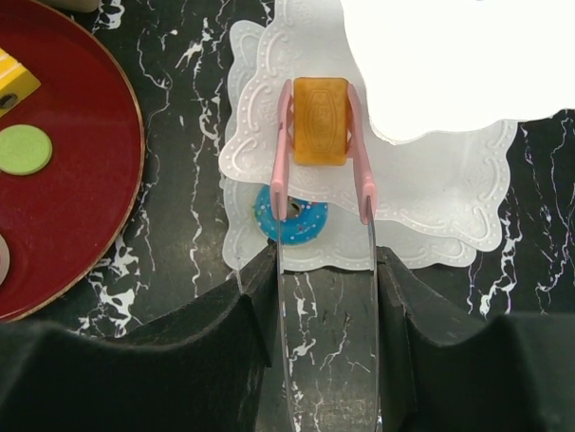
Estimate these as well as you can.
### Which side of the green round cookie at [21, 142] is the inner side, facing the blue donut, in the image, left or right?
right

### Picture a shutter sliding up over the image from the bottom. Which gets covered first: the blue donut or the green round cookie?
the blue donut

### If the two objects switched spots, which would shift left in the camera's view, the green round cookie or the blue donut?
the blue donut

